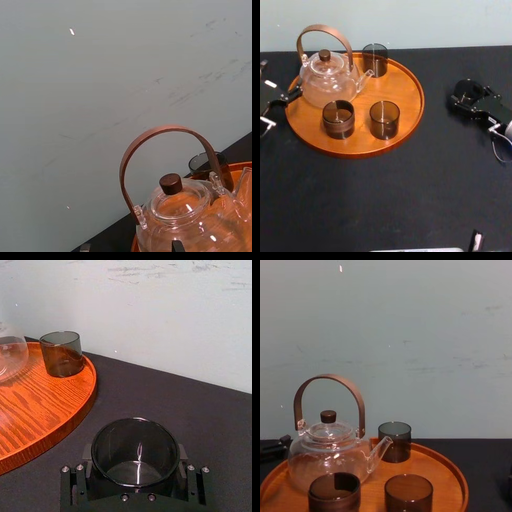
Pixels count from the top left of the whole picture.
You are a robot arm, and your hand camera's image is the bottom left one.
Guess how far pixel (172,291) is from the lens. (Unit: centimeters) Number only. 31.8
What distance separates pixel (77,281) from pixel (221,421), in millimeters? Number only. 353
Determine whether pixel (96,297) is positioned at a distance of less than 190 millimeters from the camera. no
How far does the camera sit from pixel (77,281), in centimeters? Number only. 39.7
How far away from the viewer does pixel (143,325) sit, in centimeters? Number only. 36.8
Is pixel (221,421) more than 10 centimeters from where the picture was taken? yes
